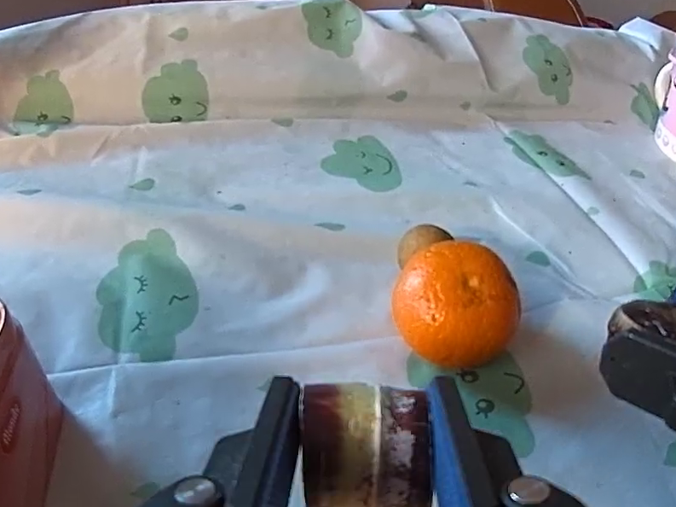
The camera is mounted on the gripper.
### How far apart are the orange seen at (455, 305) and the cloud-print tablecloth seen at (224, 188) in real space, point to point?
around 148 millimeters

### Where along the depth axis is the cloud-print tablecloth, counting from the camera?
around 263 millimeters

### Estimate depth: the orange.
around 170 millimeters

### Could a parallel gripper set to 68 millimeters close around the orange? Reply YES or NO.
YES

